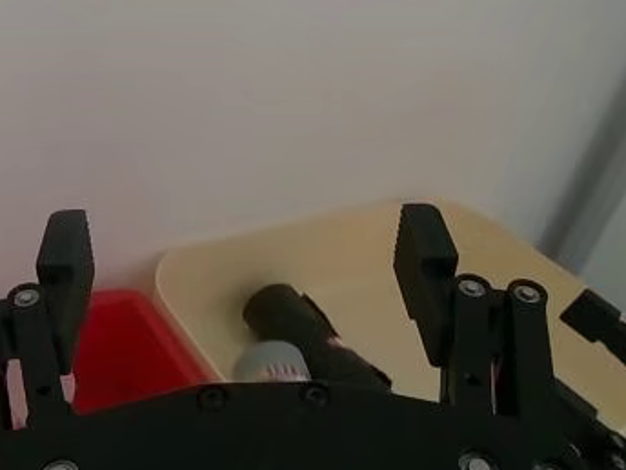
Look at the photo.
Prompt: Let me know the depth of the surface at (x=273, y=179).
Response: About 52.7cm from the camera.

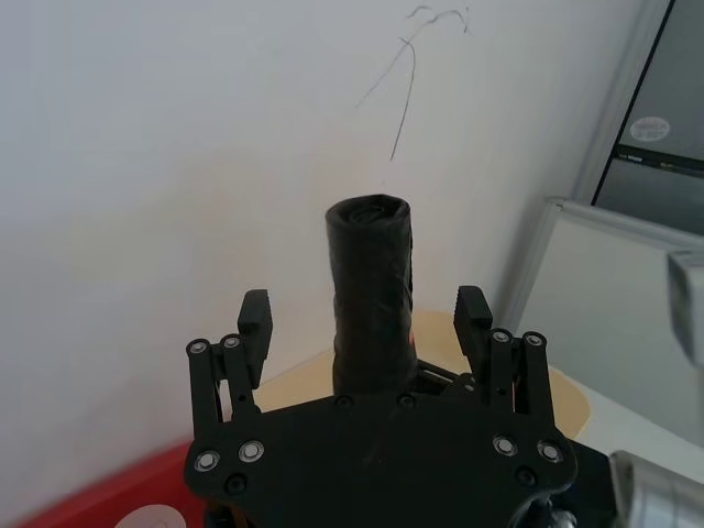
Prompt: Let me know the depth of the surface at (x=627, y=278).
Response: About 67.1cm from the camera.

